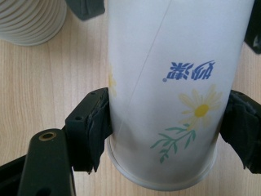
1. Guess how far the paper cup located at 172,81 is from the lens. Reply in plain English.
Along the camera's viewing axis, the paper cup located at 172,81 is 0.060 meters out.
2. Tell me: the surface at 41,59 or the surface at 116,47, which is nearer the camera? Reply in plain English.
The nearer to the camera, of the surface at 41,59 and the surface at 116,47, is the surface at 116,47.
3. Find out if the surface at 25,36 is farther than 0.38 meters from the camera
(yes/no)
no
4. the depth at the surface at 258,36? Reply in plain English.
In this image, the depth of the surface at 258,36 is roughly 0.060 meters.
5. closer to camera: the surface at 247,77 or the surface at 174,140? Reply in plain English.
When the surface at 247,77 and the surface at 174,140 are compared by distance to the camera, the closer is the surface at 174,140.
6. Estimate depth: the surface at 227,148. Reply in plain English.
The range from the camera to the surface at 227,148 is 0.172 meters.
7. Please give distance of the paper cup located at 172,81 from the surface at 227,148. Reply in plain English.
Straight-line distance, the paper cup located at 172,81 to the surface at 227,148: 0.151 meters.
